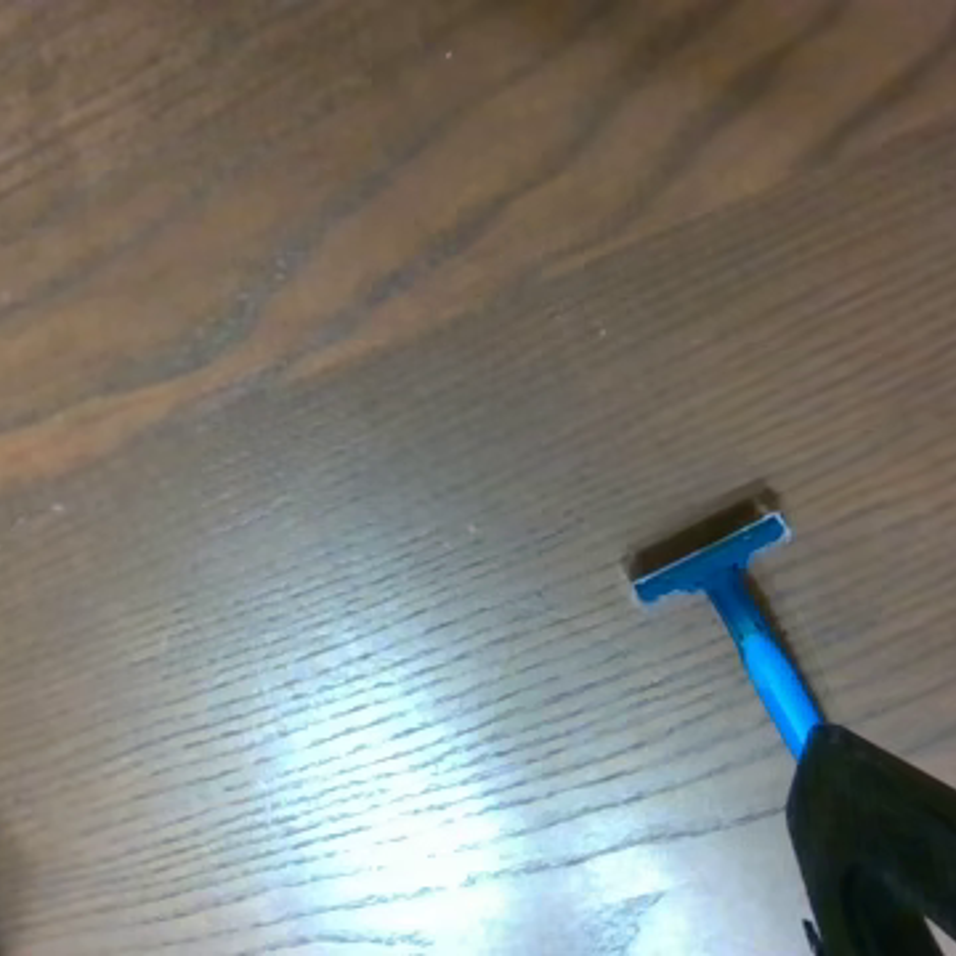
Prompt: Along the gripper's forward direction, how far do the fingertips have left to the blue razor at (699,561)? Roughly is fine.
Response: around 13 centimetres

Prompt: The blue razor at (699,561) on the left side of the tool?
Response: no

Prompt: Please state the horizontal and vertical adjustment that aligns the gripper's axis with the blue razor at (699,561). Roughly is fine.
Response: 9 centimetres right / 4 centimetres down

